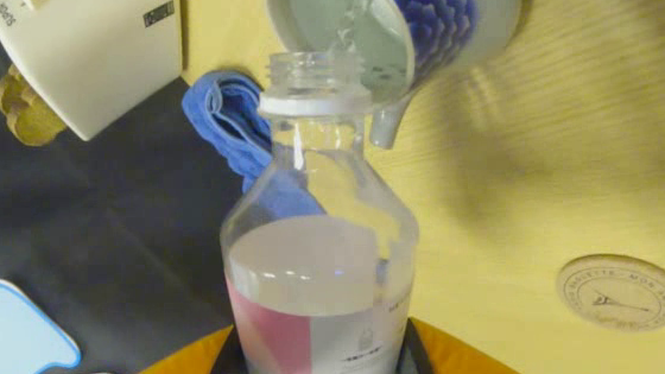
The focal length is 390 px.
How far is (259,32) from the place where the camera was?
0.932 ft

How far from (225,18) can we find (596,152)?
310 millimetres

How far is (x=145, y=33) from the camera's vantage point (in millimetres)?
299

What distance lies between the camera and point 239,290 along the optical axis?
0.101 metres

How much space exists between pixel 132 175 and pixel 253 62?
24.5cm

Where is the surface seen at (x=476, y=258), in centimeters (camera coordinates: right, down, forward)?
(12.7, 7.2, 31.2)

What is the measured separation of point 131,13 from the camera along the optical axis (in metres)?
0.261

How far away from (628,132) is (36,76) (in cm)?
39.8

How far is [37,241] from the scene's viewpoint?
38.4cm

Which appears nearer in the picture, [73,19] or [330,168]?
[330,168]

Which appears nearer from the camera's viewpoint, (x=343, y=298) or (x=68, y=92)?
(x=343, y=298)

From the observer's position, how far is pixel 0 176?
0.360m

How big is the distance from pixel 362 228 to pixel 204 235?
0.421m

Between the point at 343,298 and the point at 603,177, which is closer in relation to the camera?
the point at 343,298

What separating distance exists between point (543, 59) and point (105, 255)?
50.7 centimetres

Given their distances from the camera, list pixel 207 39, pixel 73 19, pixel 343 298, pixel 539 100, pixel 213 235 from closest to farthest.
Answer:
pixel 343 298 → pixel 539 100 → pixel 73 19 → pixel 207 39 → pixel 213 235

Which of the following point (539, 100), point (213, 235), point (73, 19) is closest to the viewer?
point (539, 100)

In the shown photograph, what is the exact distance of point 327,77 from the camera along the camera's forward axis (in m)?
0.092

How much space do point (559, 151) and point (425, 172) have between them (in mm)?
118

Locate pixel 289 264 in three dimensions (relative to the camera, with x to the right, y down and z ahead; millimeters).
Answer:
(-11, 22, 92)

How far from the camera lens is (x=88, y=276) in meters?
0.410

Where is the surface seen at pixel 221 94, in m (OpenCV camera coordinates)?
(-0.106, -0.100, 0.342)

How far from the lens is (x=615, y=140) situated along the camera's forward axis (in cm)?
14.2
